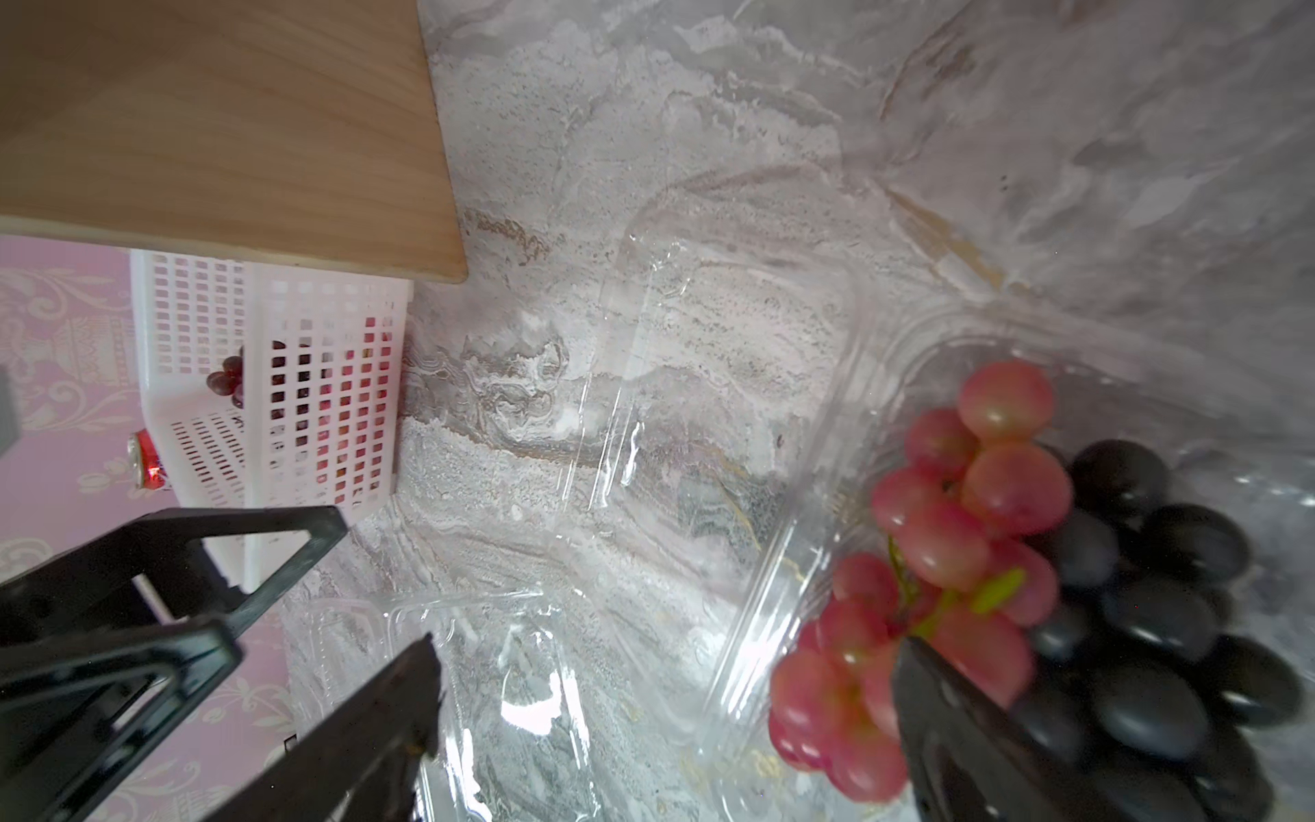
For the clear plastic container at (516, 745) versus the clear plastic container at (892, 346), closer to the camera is the clear plastic container at (892, 346).
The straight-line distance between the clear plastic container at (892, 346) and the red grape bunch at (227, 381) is 53.8 cm.
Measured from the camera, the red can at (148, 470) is 45.7 cm away.
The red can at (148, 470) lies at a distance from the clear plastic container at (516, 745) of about 45.8 cm.
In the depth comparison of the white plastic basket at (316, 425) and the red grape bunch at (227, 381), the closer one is the white plastic basket.
